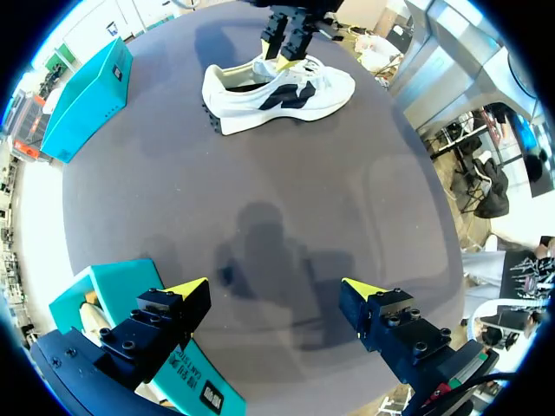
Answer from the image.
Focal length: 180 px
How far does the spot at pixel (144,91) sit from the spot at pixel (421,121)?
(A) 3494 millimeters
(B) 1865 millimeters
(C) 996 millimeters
(C)
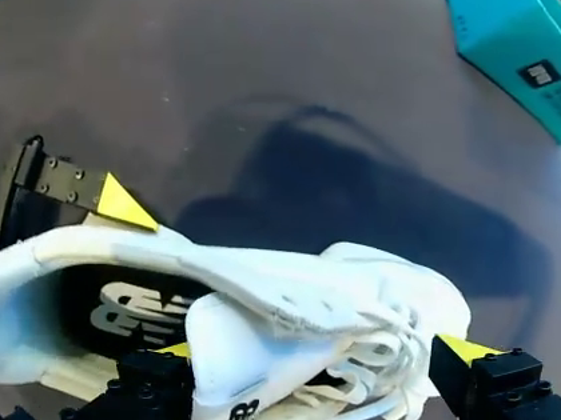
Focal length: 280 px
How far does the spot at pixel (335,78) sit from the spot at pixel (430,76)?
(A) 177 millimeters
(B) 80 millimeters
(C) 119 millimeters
(C)
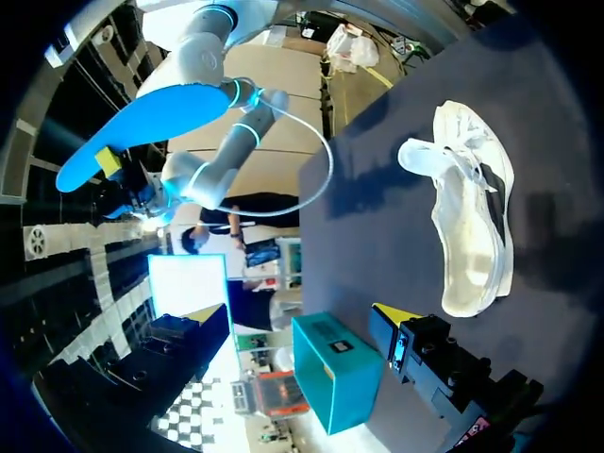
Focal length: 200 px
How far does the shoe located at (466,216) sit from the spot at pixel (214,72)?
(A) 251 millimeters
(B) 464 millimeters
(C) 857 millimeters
(B)
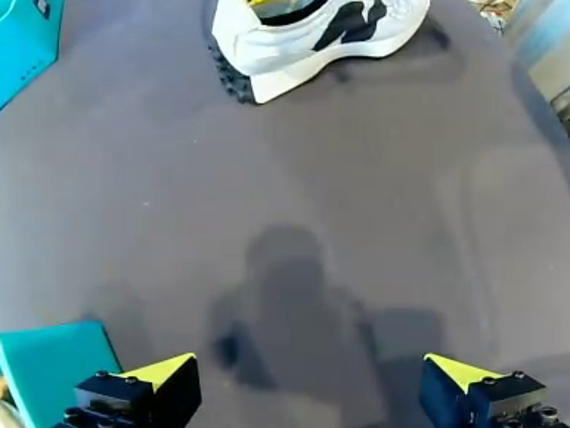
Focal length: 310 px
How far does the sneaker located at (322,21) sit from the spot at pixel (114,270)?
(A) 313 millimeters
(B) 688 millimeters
(A)
